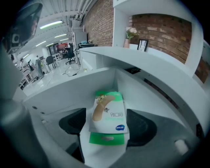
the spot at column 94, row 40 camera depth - 1.44 m
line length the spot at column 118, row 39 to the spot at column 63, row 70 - 2.43 m
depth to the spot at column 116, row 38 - 0.45 m
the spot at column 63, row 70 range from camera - 1.81 m
